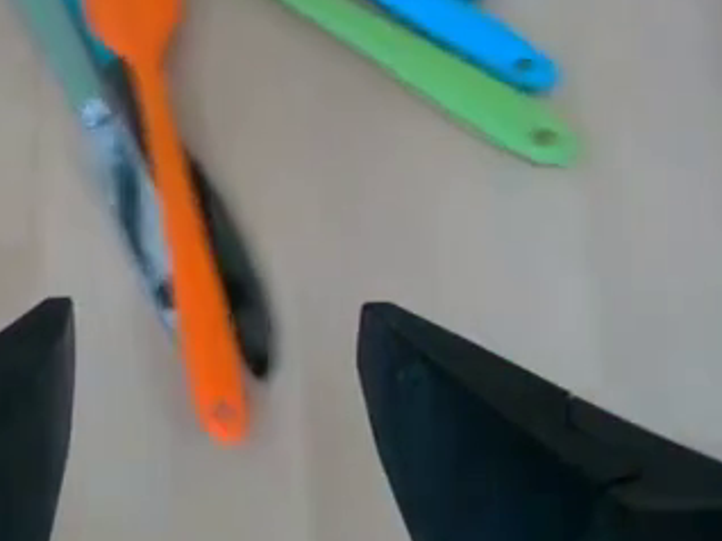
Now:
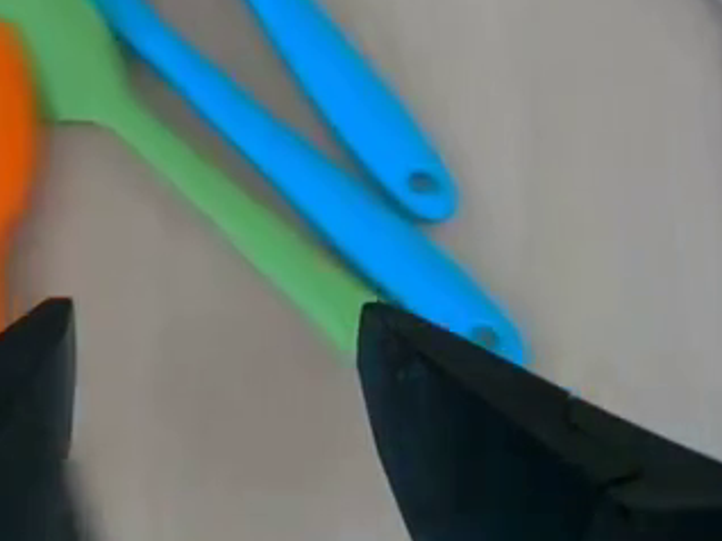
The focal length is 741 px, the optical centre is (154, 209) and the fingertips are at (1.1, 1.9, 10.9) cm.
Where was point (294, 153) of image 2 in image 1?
out of view
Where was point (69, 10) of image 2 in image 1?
out of view
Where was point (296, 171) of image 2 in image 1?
out of view
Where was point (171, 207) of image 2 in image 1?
[286, 20]
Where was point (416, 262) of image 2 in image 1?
[474, 27]
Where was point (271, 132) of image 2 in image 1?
out of view
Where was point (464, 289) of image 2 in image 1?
[509, 39]
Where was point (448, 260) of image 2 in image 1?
[495, 21]
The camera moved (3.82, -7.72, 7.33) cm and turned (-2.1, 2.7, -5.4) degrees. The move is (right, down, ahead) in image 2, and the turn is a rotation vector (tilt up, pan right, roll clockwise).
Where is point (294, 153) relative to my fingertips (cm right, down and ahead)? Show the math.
In image 1: out of view, so can't triangulate
Depth ~ 19.5 cm
Right of the camera = (x - centre x) * depth / focal length = (294 - 154) * 19.5 / 741 = 3.7 cm
Down from the camera = (y - centre y) * depth / focal length = (153 - 209) * 19.5 / 741 = -1.5 cm
Offset = (right, down, depth) - fingertips = (3.7, -1.5, 19.5) - (1.1, 1.9, 10.9) = (2.6, -3.4, 8.6) cm
Would closing now pinch that exact spot? no
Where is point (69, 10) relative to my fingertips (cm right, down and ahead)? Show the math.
In image 1: out of view, so can't triangulate
Depth ~ 21.1 cm
Right of the camera = (x - centre x) * depth / focal length = (69 - 154) * 21.1 / 741 = -2.4 cm
Down from the camera = (y - centre y) * depth / focal length = (10 - 209) * 21.1 / 741 = -5.7 cm
Offset = (right, down, depth) - fingertips = (-2.4, -5.7, 21.1) - (1.1, 1.9, 10.9) = (-3.5, -7.6, 10.2) cm
Would closing now pinch that exact spot? no
